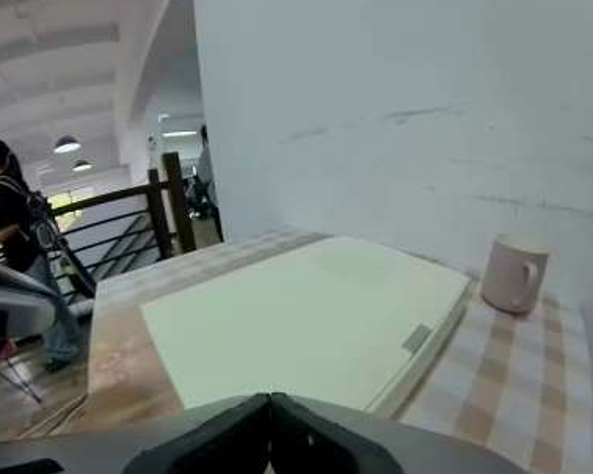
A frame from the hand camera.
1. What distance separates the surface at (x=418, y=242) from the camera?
approximately 490 millimetres
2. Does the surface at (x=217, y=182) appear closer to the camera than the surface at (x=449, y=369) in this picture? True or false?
false
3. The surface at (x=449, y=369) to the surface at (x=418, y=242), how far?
approximately 334 millimetres
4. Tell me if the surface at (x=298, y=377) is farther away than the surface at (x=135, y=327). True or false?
false
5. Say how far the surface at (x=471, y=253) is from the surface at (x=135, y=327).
approximately 593 millimetres
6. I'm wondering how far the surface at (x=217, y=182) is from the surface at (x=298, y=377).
approximately 1188 millimetres
